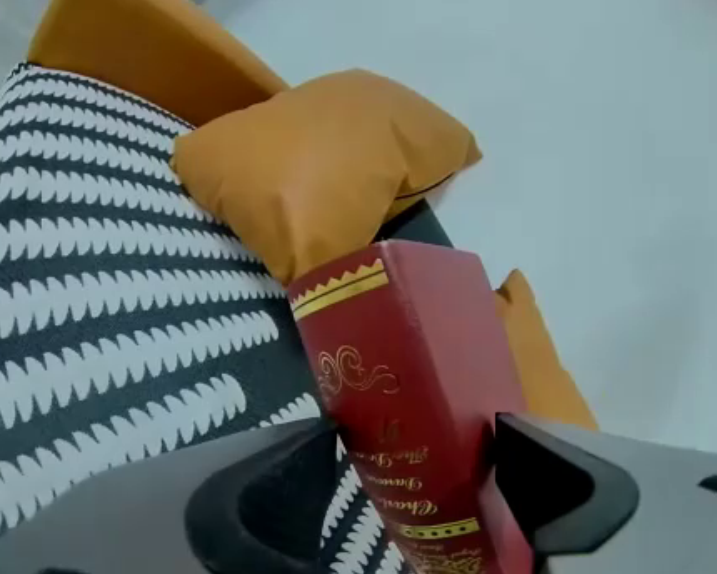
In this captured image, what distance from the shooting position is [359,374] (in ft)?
0.305

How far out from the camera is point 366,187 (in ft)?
1.084

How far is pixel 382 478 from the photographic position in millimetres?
91

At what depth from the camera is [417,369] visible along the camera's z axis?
0.271 feet

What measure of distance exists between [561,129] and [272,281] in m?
0.794

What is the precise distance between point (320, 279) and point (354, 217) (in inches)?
9.62

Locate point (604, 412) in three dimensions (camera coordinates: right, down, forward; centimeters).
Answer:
(61.3, 33.4, 41.1)

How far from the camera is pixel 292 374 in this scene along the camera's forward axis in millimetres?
344

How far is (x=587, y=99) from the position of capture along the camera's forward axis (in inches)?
17.22

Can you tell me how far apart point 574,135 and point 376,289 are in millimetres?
791

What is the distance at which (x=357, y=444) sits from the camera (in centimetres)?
9.6

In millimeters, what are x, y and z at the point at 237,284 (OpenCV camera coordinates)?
(-167, -4, 346)

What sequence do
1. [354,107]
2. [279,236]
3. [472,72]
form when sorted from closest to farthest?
[279,236] → [354,107] → [472,72]

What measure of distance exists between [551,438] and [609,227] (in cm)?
70.0

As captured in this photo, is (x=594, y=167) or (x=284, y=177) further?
(x=594, y=167)

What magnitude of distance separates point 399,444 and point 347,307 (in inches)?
2.21

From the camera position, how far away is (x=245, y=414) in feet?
0.831

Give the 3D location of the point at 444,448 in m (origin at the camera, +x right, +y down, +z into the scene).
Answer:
(0.029, 0.060, 0.079)

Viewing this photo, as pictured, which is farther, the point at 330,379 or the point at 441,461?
the point at 330,379

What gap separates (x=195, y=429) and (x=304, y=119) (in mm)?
396

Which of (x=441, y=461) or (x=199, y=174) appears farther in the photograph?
(x=199, y=174)

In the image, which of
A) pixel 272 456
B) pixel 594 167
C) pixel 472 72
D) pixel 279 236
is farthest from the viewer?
pixel 472 72

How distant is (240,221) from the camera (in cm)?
31.6
